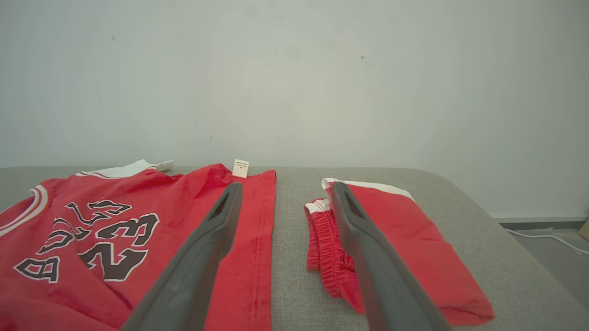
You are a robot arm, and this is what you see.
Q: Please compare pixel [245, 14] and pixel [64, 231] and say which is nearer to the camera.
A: Pixel [64, 231].
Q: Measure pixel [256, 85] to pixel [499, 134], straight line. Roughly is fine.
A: Approximately 65 cm.
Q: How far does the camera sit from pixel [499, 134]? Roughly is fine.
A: Approximately 58 cm.
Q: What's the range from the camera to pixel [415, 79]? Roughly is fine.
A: Approximately 52 cm.
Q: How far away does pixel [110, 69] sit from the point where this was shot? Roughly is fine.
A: Approximately 51 cm.
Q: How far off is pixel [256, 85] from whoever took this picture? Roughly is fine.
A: Approximately 53 cm.
